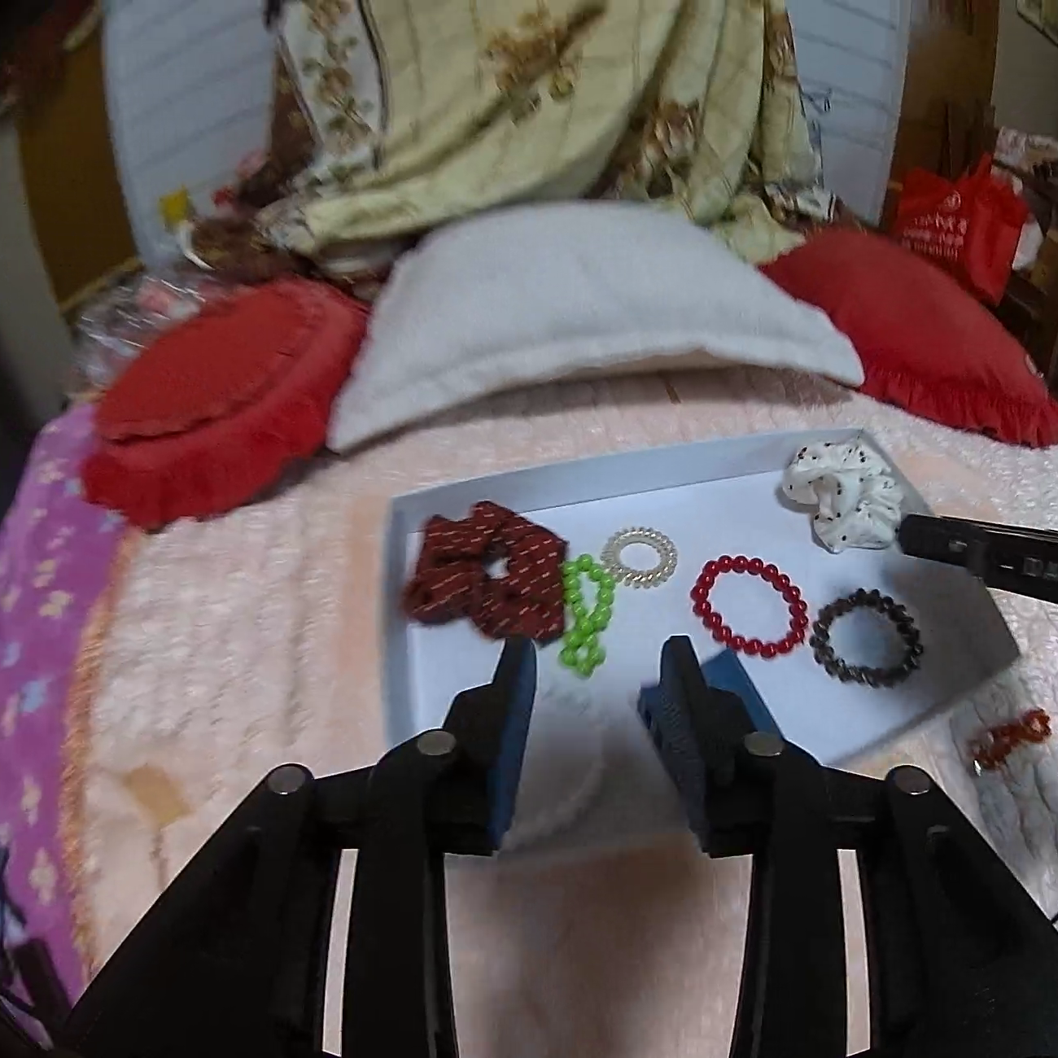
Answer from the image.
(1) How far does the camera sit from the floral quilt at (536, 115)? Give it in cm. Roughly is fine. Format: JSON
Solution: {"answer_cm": 58}
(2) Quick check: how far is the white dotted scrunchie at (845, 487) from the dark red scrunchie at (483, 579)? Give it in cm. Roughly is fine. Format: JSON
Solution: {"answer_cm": 21}
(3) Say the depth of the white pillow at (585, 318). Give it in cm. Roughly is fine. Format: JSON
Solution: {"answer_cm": 33}
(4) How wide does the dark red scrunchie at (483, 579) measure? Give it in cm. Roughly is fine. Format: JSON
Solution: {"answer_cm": 8}
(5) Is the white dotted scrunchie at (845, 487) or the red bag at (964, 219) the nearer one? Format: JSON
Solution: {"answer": "white dotted scrunchie"}
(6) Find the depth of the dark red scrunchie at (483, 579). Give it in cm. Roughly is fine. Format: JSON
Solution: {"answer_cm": 25}
